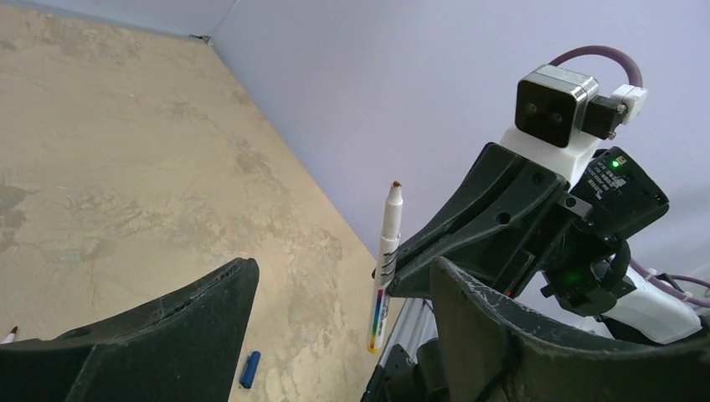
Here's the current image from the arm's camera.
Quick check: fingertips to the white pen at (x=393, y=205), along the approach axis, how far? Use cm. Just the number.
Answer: 3.0
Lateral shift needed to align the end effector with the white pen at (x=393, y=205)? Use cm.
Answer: right 2.3
